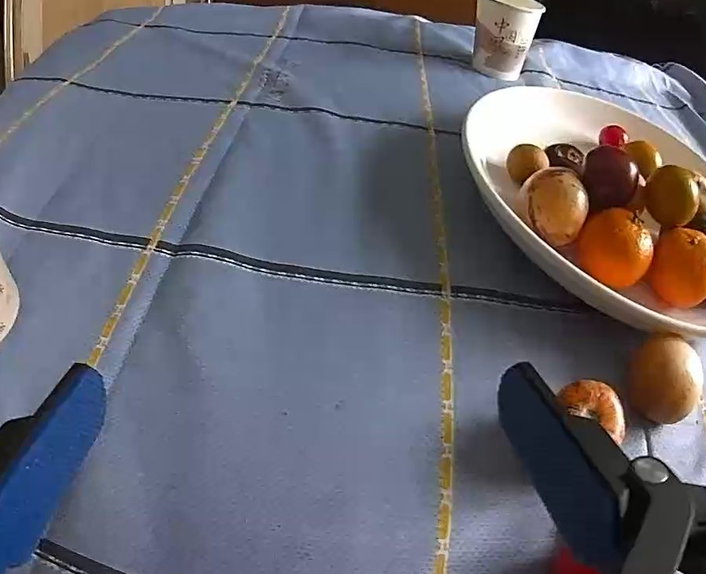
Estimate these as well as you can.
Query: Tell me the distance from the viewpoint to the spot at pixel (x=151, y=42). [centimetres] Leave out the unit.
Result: 42.8
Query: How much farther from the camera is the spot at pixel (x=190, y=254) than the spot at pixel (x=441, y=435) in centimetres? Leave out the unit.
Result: 4.9
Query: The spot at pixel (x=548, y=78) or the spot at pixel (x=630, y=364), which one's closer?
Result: spot at pixel (x=630, y=364)
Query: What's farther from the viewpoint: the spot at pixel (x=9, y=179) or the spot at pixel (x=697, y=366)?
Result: spot at pixel (x=9, y=179)
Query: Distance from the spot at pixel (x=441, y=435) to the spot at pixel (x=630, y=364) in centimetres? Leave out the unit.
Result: 10.9
